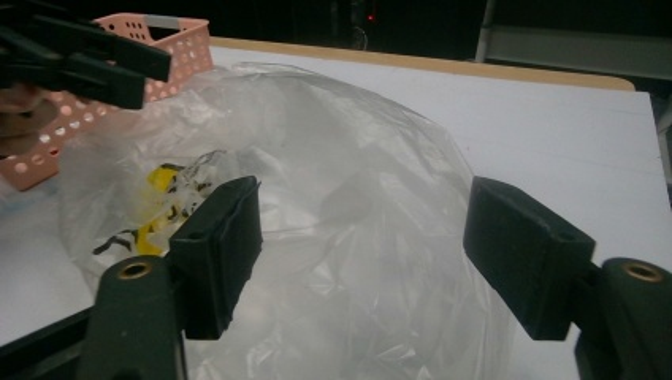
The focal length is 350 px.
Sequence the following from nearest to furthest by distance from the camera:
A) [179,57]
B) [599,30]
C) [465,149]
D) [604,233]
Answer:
[604,233]
[465,149]
[179,57]
[599,30]

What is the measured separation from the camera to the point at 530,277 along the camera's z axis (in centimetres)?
7.7

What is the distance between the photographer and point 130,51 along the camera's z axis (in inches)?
10.23

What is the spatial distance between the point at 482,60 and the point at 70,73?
1684 mm

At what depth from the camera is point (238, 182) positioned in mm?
93

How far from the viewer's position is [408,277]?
0.216 metres

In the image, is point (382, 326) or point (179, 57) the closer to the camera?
point (382, 326)

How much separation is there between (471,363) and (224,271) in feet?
0.519

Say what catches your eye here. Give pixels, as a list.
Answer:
- bag [341, 159]

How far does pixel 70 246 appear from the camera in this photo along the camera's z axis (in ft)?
0.823

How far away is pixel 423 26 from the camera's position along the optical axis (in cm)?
168.1

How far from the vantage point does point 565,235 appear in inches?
2.76

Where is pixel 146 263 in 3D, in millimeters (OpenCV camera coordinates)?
(-36, 14, 66)

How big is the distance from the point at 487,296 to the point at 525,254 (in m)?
0.138

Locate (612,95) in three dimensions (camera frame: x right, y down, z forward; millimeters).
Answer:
(302, -103, 373)

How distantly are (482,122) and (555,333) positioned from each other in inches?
12.33

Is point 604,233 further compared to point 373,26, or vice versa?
point 373,26

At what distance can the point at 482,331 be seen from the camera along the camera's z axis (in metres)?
0.187
